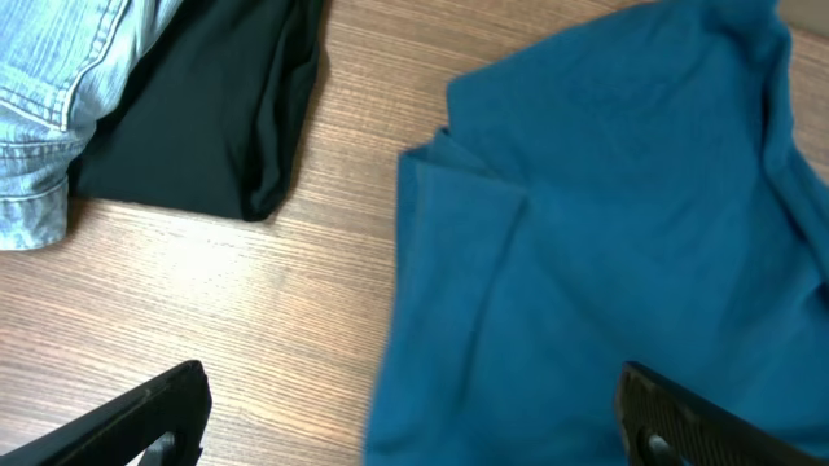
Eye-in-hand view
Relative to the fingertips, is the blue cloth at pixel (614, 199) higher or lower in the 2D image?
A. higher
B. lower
A. higher
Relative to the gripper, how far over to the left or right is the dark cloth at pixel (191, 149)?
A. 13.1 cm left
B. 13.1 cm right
A. 13.1 cm left
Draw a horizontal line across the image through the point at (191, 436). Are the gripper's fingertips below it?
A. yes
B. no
B. no
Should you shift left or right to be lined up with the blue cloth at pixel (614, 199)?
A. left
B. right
B. right
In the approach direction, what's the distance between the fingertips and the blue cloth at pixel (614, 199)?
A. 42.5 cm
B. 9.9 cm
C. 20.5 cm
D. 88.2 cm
C. 20.5 cm
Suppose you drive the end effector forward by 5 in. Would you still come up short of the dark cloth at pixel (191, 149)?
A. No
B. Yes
B. Yes
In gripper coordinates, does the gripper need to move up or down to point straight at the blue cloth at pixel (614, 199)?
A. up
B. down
B. down
